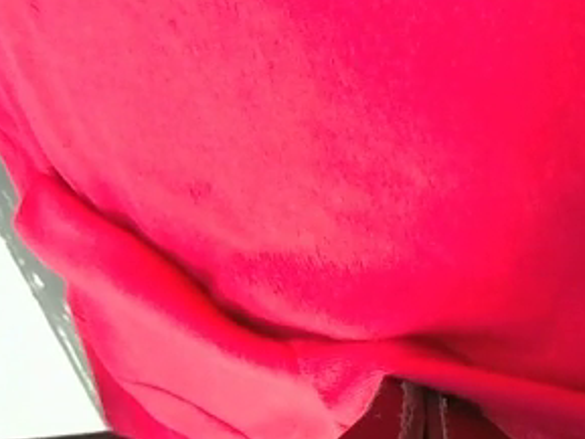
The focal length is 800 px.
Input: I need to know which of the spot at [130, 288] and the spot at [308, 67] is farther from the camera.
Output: the spot at [130, 288]
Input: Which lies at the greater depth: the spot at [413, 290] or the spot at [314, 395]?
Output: the spot at [314, 395]
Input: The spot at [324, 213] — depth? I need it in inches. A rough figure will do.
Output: around 6 inches
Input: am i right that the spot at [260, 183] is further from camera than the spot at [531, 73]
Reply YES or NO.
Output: YES
